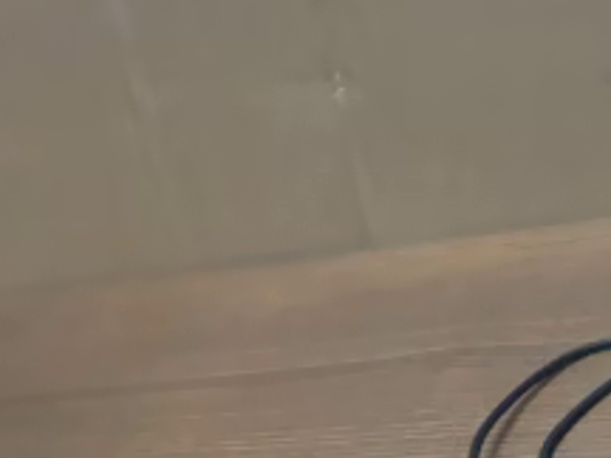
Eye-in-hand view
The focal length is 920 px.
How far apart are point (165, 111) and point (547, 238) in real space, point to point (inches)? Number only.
11.1
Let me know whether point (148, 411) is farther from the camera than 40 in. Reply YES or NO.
NO
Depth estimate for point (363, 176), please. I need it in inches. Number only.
25.3
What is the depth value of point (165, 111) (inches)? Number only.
26.2
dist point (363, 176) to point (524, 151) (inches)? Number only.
4.5
